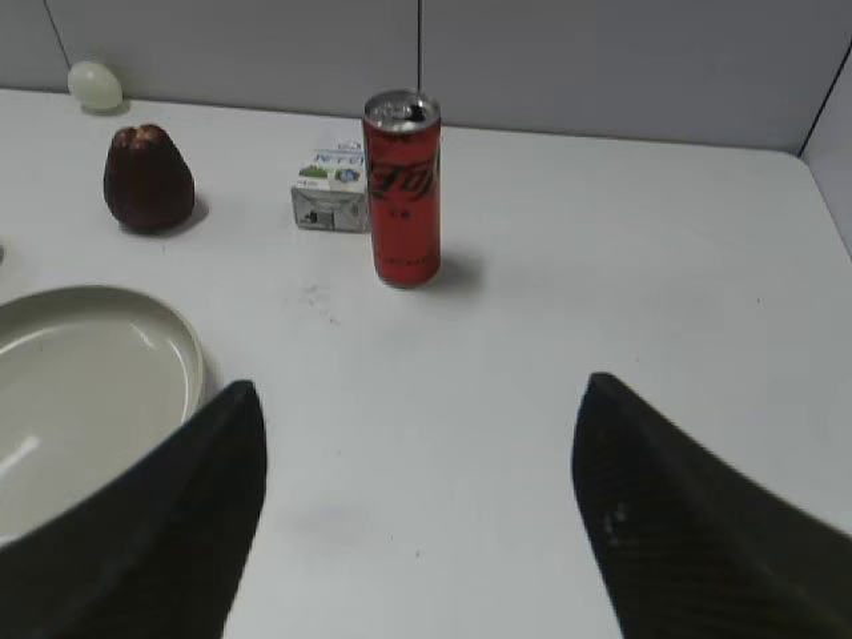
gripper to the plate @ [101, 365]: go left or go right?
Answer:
left
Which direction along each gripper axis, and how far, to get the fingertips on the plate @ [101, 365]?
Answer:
8.6 inches left / 6.4 inches down / 12.0 inches forward
